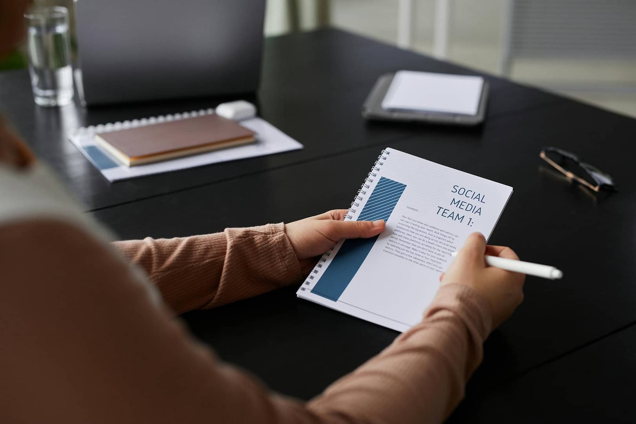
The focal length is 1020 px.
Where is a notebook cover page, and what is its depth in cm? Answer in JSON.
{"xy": [406, 240], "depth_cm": 113.1}
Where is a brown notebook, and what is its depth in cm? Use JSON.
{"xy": [174, 139], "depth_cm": 147.5}
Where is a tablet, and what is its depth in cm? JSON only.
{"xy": [414, 114], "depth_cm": 157.3}
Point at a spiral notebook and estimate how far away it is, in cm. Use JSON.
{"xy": [234, 152], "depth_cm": 147.0}
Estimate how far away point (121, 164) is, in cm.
143.0
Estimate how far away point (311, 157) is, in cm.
145.7
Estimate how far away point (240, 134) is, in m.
1.492
